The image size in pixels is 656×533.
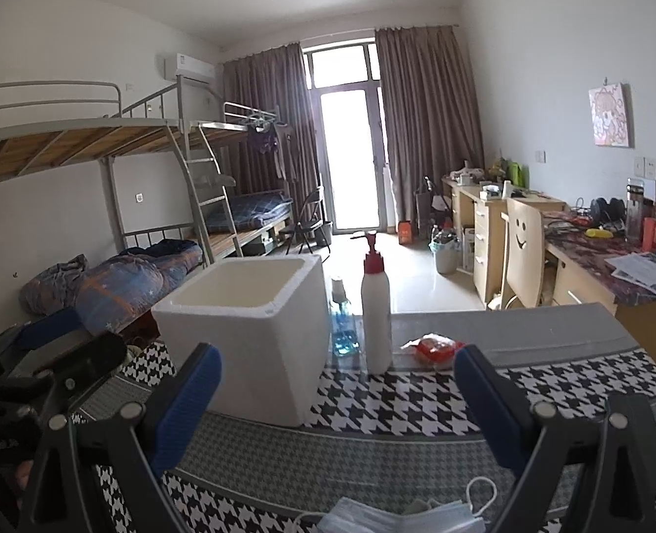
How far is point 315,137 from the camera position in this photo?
11.847 ft

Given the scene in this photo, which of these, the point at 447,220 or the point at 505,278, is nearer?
the point at 505,278

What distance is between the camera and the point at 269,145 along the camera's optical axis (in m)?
2.93

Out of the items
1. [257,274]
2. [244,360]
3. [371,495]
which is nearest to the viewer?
[371,495]

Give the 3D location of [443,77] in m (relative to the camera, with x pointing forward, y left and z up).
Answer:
(2.993, -1.413, 2.342)

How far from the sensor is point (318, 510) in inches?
8.62

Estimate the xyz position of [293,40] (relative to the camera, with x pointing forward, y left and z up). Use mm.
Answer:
(3200, 495, 3034)

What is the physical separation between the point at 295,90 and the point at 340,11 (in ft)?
4.20

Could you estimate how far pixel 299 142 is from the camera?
3.65 m

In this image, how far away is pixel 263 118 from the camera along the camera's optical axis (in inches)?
116.61

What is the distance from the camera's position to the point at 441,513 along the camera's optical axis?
159mm

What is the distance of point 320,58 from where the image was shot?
338.9cm

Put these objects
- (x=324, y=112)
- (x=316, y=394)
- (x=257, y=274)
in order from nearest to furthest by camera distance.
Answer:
(x=316, y=394) → (x=257, y=274) → (x=324, y=112)

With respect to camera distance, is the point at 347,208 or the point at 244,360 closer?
the point at 244,360

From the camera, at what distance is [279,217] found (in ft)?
11.55

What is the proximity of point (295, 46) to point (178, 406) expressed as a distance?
4324 mm

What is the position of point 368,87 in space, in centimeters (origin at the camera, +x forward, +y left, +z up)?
(339.3, -50.8, 231.1)

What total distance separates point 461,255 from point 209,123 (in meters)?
2.38

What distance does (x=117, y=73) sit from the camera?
6.416ft

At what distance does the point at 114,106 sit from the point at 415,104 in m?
3.34

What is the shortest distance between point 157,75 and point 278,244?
8.376ft

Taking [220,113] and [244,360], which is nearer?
[244,360]

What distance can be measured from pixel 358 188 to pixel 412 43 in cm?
212.2
